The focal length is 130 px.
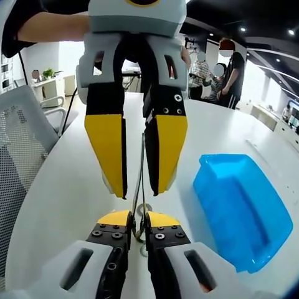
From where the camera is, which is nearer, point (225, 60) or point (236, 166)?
point (236, 166)

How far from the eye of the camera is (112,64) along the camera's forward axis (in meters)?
0.072

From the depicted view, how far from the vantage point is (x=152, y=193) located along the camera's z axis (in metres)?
0.176

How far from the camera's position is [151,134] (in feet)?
0.262

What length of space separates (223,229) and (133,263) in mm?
104

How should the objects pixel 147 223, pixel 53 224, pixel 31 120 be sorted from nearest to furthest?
pixel 147 223
pixel 53 224
pixel 31 120

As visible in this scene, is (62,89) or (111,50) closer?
(111,50)

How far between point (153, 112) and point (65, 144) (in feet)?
0.793

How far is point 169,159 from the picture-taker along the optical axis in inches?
2.98

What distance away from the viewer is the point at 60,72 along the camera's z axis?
2834mm

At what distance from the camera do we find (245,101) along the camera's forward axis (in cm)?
237.5

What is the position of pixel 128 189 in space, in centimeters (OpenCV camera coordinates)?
(-2.9, 5.5, 17.6)

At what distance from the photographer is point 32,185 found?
14.0 centimetres

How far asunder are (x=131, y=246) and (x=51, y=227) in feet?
0.324

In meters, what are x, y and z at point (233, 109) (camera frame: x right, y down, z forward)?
(0.610, -0.286, 0.783)

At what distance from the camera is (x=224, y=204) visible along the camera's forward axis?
0.397ft

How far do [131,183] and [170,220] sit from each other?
0.343 feet
